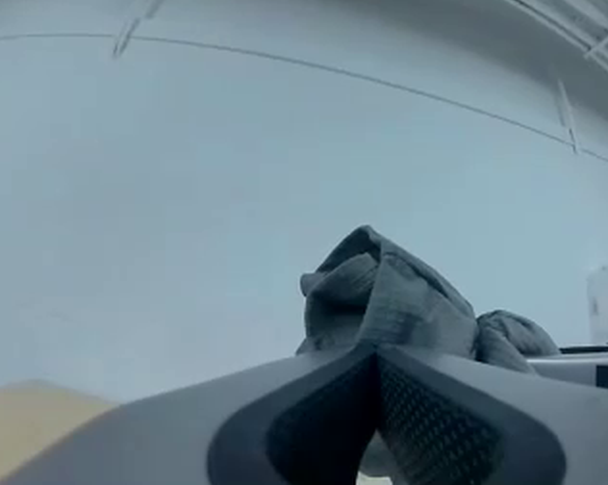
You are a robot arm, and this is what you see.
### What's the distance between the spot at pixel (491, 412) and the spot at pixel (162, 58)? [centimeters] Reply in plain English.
From the spot at pixel (491, 412) to the spot at pixel (162, 58) it is 152.3 centimeters.

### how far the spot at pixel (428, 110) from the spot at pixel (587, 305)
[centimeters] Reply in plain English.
The Euclidean distance from the spot at pixel (428, 110) to the spot at pixel (587, 305) measures 141.6 centimeters.

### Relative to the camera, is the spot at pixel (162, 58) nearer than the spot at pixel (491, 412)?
No

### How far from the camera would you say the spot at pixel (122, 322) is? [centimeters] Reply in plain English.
The depth at the spot at pixel (122, 322) is 94.4 centimeters.

